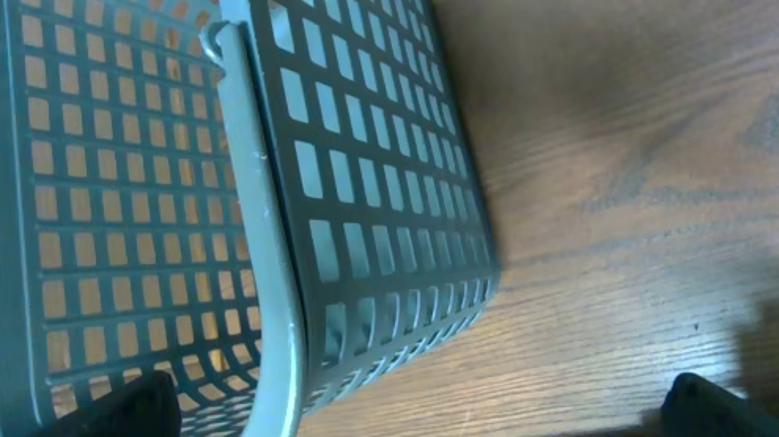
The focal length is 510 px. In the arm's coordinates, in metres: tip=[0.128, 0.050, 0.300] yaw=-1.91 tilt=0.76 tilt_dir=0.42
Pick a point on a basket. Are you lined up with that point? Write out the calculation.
Basket: at (228, 238)
Going straight down, the gripper lands at: (659, 297)
Error right in the picture ≈ -0.357 m
Error up in the picture ≈ 0.043 m
Picture right, in the arm's axes = (cos(yaw), sin(yaw)) = (cos(-1.91), sin(-1.91)) = (-0.333, -0.943)
Picture up, in the arm's axes = (-sin(yaw), cos(yaw)) = (0.943, -0.333)
Move = error right × picture right + error up × picture up = -0.357 × (-0.333, -0.943) + 0.043 × (0.943, -0.333) = (0.159, 0.322) m
New position = tip + move = (0.128, 0.050) + (0.159, 0.322) = (0.287, 0.372) m
Distance to move = √(0.159² + 0.322²) = 0.359 m
Lined up (within 0.02 m)? 0.359 ≥ 0.02, so no
